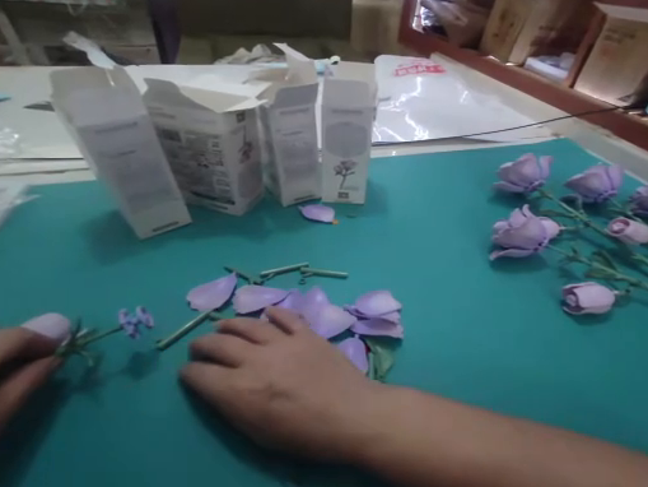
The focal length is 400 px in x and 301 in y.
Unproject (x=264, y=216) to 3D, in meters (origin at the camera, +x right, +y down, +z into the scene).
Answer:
(-0.071, -0.048, 0.520)

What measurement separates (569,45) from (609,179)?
658mm

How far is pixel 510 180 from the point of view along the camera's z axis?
1.638 ft

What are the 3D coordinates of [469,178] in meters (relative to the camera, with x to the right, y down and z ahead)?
(0.236, -0.137, 0.612)

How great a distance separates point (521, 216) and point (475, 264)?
0.087 m

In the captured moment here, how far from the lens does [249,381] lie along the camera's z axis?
0.291 m

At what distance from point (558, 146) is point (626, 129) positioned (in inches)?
5.36

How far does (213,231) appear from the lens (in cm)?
50.2

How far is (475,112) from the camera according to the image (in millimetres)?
822

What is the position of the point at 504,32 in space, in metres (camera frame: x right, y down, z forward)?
(0.442, -0.687, 0.818)

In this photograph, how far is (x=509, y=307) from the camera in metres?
0.395

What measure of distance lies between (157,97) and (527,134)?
67.2 cm

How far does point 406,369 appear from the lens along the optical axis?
348 mm

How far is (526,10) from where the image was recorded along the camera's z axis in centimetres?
73.8

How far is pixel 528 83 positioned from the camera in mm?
804

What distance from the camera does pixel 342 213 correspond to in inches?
20.55
